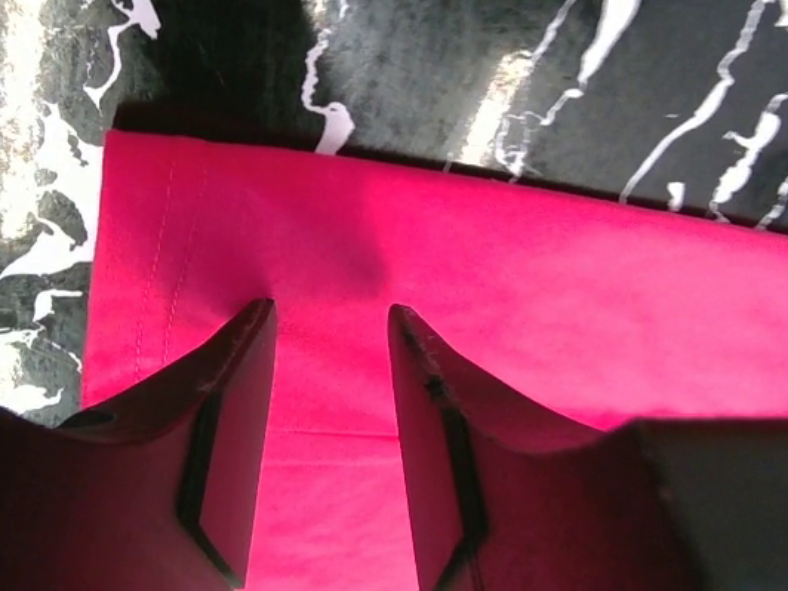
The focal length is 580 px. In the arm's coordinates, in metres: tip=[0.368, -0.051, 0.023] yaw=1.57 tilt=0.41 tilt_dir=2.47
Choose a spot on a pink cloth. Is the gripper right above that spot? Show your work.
Pink cloth: pixel (618, 313)
Going straight down, the gripper lands at: (324, 300)
Offset right in the image ≈ 0.097 m
Offset up in the image ≈ -0.022 m
Image right, in the arm's axes = (cos(yaw), sin(yaw)) = (cos(1.57), sin(1.57)) = (0.001, 1.000)
Image up, in the arm's axes = (-sin(yaw), cos(yaw)) = (-1.000, 0.001)
Move = offset right · image right + offset up · image up = 0.097 · (0.001, 1.000) + (-0.022) · (-1.000, 0.001) = (0.022, 0.097) m
Goal = tip + move = (0.368, -0.051) + (0.022, 0.097) = (0.390, 0.046) m
Length of the move = √(0.022² + 0.097²) = 0.099 m
Lined up (within 0.02 m)? 0.099 ≥ 0.02, so no
